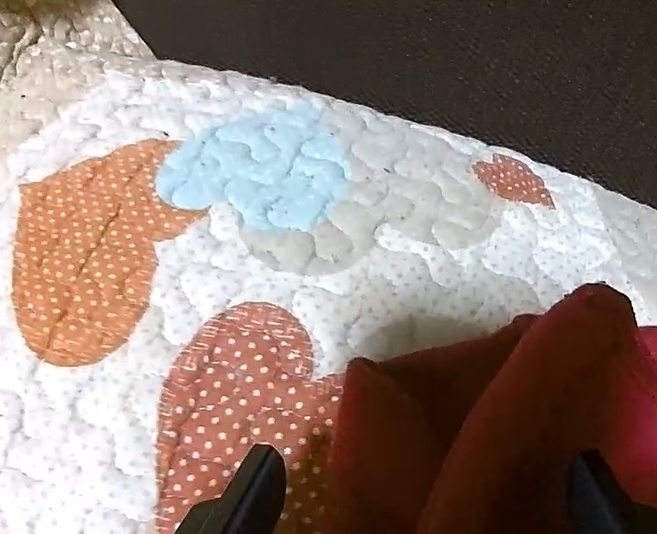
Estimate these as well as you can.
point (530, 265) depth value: 0.191 metres
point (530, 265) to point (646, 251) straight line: 0.070 metres
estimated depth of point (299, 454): 0.146 metres
